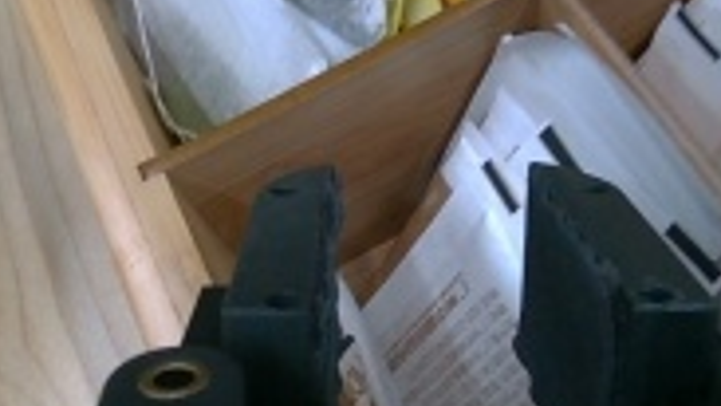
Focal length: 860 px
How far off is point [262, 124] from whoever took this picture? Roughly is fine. 5 inches.
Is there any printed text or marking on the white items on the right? Yes, there is.
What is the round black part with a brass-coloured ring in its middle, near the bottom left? It appears to be a part of the gripper, with a metal-rimmed hole in it.
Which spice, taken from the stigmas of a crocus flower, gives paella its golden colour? Saffron
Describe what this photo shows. Two dark gripper fingers reach over a wooden box split into compartments by thin wooden dividers. One compartment holds white packets with small dark strips and reddish-brown print, while another holds pale wrapped items with a bit of yellow. A light wooden surface is visible on the left.
